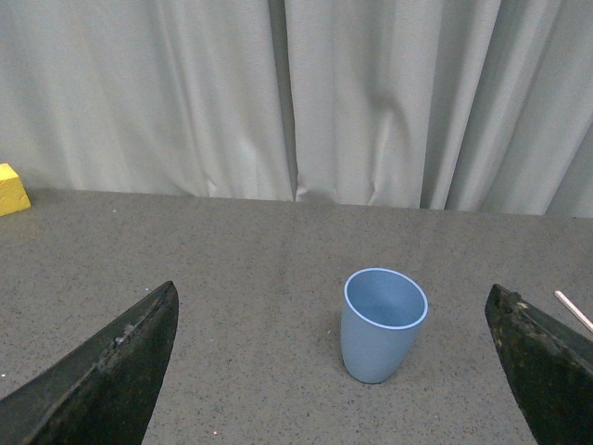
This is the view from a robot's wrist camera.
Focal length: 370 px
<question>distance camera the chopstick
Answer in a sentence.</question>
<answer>It's about 52.7 cm away.</answer>
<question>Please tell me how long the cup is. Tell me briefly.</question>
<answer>Around 11.6 cm long.</answer>
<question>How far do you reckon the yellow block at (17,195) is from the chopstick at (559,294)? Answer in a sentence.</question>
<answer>That's roughly 85.6 cm.</answer>
